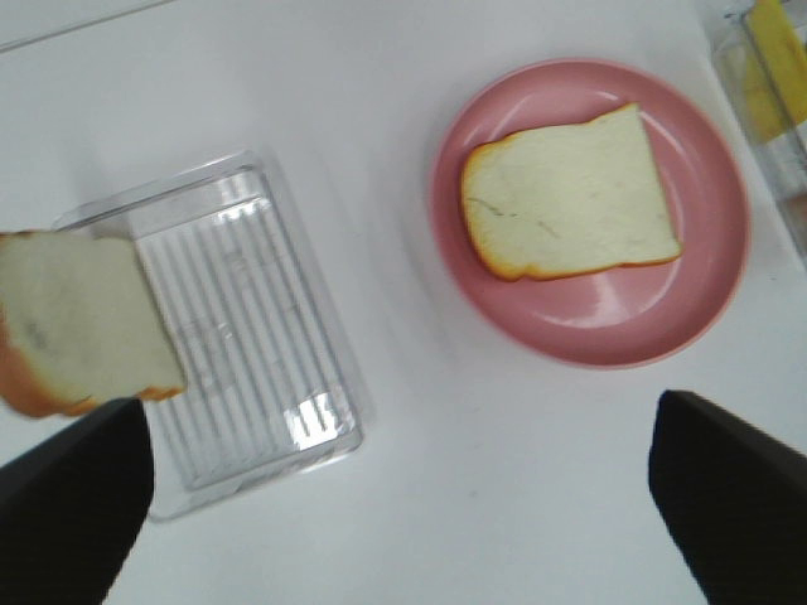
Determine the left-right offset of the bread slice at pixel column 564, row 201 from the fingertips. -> 11.2 centimetres to the right
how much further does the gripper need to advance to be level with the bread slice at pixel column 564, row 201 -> 29.8 centimetres
